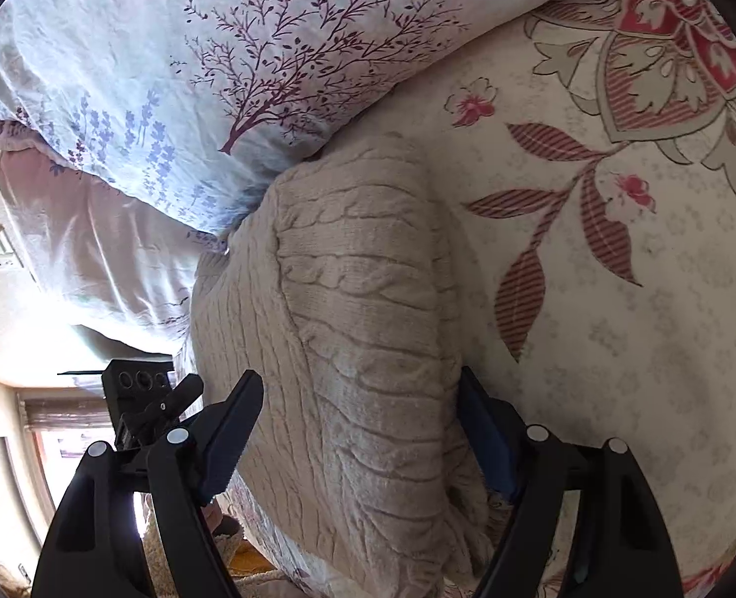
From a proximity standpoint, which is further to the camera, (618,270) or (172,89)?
(172,89)

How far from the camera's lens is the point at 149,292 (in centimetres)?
33.0

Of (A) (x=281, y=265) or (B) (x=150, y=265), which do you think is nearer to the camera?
(A) (x=281, y=265)

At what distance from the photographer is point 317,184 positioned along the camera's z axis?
0.397 feet

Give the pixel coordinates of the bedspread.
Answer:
[629, 267]

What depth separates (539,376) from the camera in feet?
0.309

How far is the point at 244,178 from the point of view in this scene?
6.68 inches

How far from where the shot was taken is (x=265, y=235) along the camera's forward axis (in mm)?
140

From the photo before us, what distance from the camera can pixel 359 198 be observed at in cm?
10.6

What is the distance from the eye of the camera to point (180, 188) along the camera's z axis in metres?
0.177

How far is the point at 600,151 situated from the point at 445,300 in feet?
0.267

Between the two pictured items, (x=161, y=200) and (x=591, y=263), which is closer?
(x=591, y=263)

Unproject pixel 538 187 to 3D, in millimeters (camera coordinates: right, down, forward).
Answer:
(62, -39, 93)

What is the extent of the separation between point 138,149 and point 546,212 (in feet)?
0.736

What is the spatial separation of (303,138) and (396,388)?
13.4cm

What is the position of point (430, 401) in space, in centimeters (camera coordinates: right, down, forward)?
(2.0, 3.3, 9.3)

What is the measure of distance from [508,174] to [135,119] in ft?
0.634

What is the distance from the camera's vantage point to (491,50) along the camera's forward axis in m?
0.094
